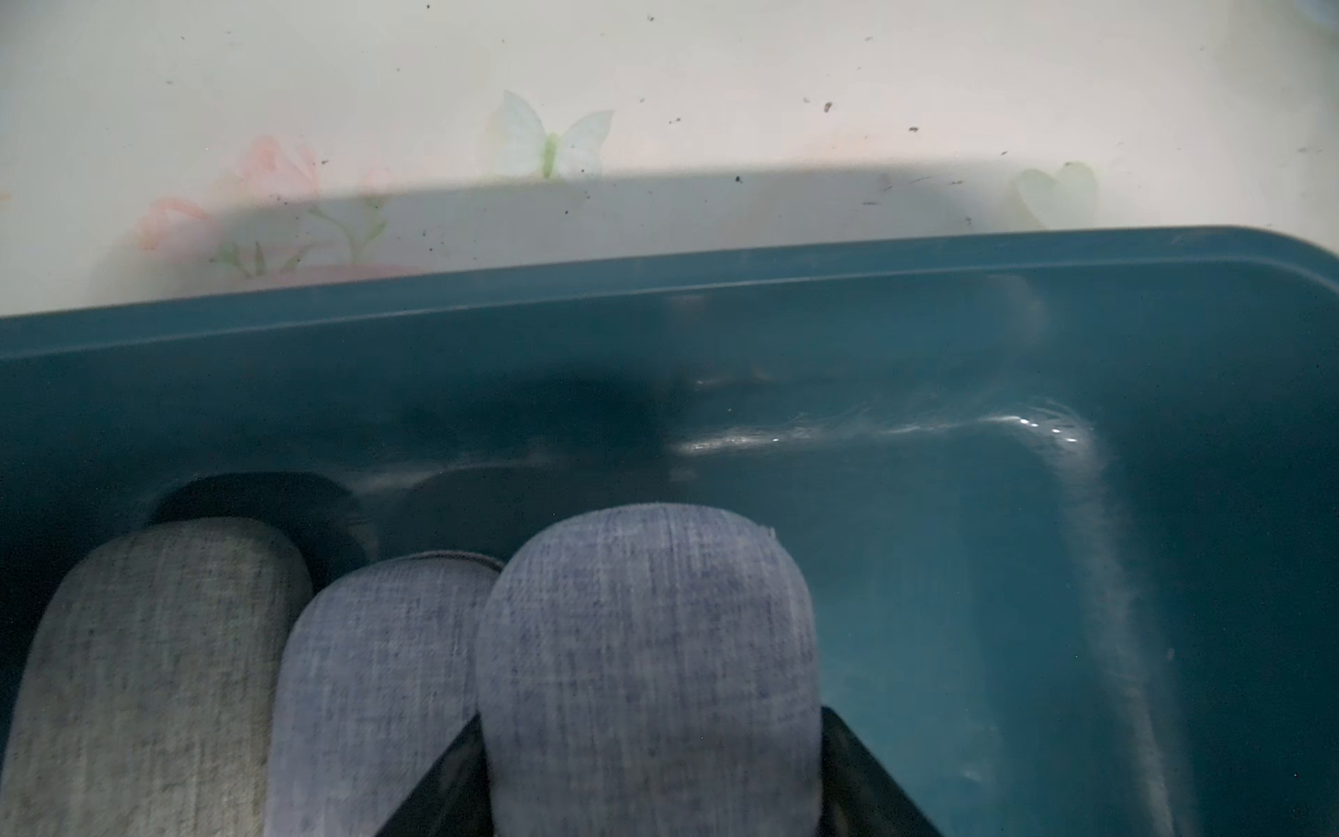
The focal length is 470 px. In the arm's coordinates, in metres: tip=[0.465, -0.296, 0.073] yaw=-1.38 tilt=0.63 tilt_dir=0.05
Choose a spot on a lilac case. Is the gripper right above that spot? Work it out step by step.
Lilac case: pixel (377, 689)
Where the gripper would land: (656, 710)
Error right in the image: about -0.061 m
Error up in the image: about 0.002 m
Image right, in the arm's axes = (cos(yaw), sin(yaw)) = (cos(-1.38), sin(-1.38)) = (0.190, -0.982)
Image up, in the arm's axes = (-sin(yaw), cos(yaw)) = (0.982, 0.190)
Move = error right * image right + error up * image up = -0.061 * (0.190, -0.982) + 0.002 * (0.982, 0.190) = (-0.010, 0.060) m
Target = tip + move = (0.465, -0.296) + (-0.010, 0.060) = (0.455, -0.236) m
Length of the move = sqrt((-0.010)^2 + 0.060^2) = 0.061 m
Lined up (within 0.02 m)? 0.061 >= 0.02, so no
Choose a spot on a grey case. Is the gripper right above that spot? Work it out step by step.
Grey case: pixel (145, 667)
Where the gripper would land: (656, 710)
Error right in the image: about -0.118 m
Error up in the image: about 0.005 m
Image right, in the arm's axes = (cos(yaw), sin(yaw)) = (cos(-1.38), sin(-1.38)) = (0.190, -0.982)
Image up, in the arm's axes = (-sin(yaw), cos(yaw)) = (0.982, 0.190)
Move = error right * image right + error up * image up = -0.118 * (0.190, -0.982) + 0.005 * (0.982, 0.190) = (-0.018, 0.117) m
Target = tip + move = (0.465, -0.296) + (-0.018, 0.117) = (0.447, -0.179) m
Length of the move = sqrt((-0.018)^2 + 0.117^2) = 0.118 m
Lined up (within 0.02 m)? 0.118 >= 0.02, so no
